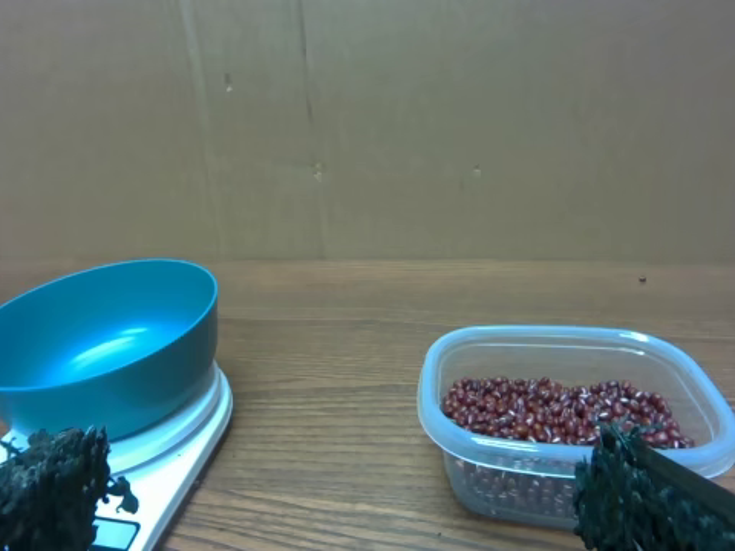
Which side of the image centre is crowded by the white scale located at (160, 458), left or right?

Left.

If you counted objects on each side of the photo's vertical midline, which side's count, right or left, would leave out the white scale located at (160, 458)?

Right.

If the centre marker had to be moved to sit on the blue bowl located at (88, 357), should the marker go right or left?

Left.

